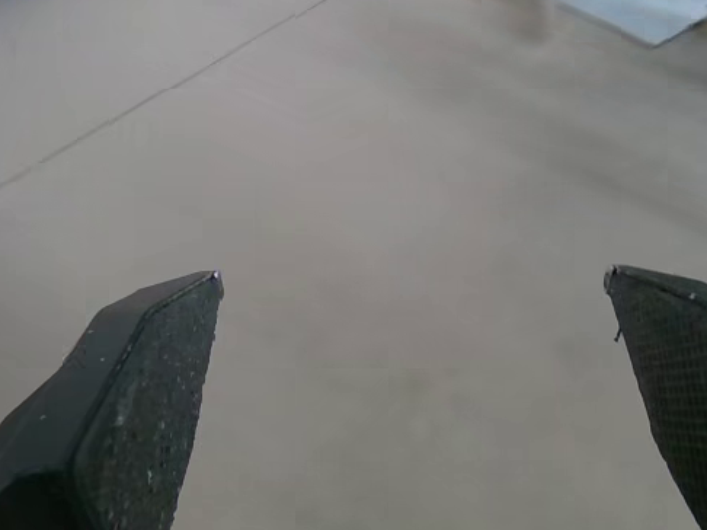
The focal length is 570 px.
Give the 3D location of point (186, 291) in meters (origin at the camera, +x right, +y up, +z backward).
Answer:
(-0.025, -0.004, -0.087)

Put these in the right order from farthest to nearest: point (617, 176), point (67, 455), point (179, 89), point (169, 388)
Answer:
point (179, 89) → point (617, 176) → point (169, 388) → point (67, 455)

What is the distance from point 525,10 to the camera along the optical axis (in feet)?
1.157

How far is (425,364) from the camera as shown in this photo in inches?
7.33

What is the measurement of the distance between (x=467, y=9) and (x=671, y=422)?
0.333 m

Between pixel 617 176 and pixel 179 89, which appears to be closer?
pixel 617 176

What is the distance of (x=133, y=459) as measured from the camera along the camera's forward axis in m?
0.067

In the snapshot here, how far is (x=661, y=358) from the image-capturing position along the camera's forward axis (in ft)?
0.271

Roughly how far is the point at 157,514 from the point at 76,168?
0.797ft

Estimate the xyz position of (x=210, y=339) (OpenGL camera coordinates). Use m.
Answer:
(-0.024, -0.012, -0.097)

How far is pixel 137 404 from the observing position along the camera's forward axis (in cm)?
6.8

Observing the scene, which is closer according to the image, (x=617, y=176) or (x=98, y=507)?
(x=98, y=507)

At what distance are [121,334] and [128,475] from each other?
1.6cm

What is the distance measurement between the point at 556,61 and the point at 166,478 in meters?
0.310

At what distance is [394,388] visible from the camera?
178mm

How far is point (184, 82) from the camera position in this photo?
0.320 m

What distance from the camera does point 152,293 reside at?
0.085 meters

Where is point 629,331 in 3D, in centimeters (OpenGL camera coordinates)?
(4.6, -1.1, -9.4)

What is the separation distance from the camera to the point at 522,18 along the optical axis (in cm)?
34.6

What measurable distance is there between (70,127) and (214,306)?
0.797ft

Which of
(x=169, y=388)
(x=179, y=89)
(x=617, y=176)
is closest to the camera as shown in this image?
(x=169, y=388)

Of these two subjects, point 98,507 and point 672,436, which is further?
point 672,436

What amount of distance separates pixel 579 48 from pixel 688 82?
0.205 ft
